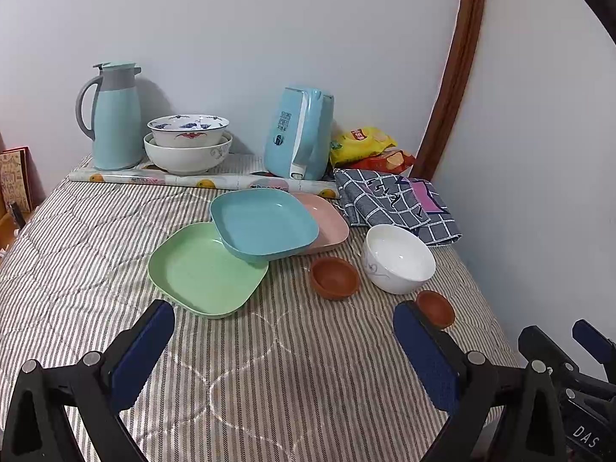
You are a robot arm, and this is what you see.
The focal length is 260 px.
What's the distance from my viewpoint to the pink plate at column 335, row 230 in cm? Number only. -> 44.4
Depth reading at the blue jug at column 114, row 132 in cm? Number only. -> 44.3
Tell me if the blue kettle at column 297, row 147 would slide into a 9 cm opening without touching the sides. -> no
